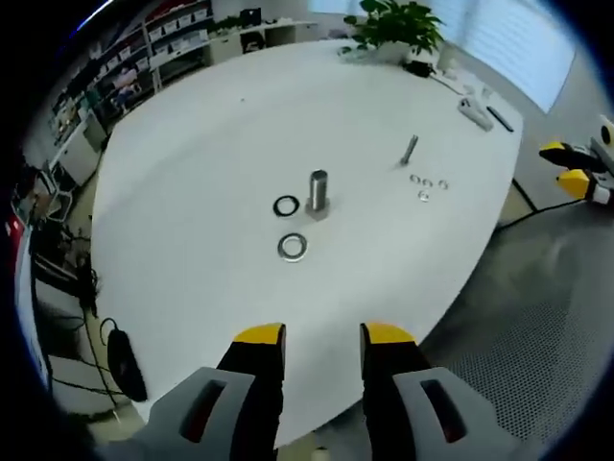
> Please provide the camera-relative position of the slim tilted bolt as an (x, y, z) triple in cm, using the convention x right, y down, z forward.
[14.1, -13.3, 27.7]
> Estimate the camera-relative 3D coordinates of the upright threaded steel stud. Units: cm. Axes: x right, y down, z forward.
[-0.2, -4.4, 21.8]
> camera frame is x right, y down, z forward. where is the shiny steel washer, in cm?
[-3.2, 1.5, 23.9]
